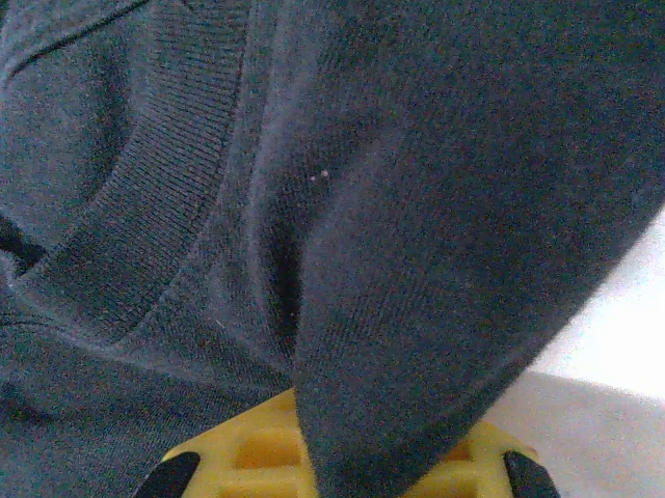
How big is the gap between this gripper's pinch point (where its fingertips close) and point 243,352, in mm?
33

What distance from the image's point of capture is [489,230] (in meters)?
0.073

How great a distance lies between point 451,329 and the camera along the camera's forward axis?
0.075m

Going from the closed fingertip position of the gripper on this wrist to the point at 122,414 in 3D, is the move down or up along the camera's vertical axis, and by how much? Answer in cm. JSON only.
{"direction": "down", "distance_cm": 2.1}

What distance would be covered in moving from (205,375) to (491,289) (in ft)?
0.277

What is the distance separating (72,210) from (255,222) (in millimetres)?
70

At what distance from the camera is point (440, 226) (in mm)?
75

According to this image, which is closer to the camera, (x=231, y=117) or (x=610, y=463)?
(x=610, y=463)

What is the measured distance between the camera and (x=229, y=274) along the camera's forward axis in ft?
0.358

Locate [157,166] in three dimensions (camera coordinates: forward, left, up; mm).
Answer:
(111, 48, 24)

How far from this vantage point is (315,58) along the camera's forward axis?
8.7cm

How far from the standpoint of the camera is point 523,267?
0.239 ft

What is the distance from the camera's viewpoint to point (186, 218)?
0.111 meters

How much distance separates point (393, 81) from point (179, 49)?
6.2 centimetres

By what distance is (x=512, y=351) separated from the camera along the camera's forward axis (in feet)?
0.245

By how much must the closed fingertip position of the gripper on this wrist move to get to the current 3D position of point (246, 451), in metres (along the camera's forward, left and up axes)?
(-0.024, 0.015, 0.001)

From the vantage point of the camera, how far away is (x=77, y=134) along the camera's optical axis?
0.122m

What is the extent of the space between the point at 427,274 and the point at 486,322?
1.4 cm

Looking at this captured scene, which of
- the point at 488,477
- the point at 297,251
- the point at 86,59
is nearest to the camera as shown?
the point at 488,477

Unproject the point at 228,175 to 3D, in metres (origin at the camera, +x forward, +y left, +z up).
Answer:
(0.105, 0.027, 0.020)

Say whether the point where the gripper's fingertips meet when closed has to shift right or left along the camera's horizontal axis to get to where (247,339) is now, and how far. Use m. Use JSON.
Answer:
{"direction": "left", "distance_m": 0.023}

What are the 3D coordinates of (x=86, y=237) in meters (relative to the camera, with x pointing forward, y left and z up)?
(0.120, 0.073, 0.005)

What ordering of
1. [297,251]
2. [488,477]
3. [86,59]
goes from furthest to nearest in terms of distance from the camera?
[86,59], [297,251], [488,477]

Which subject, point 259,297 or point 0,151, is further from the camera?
point 0,151

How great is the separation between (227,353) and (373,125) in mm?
73

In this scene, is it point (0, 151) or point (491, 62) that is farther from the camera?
point (0, 151)
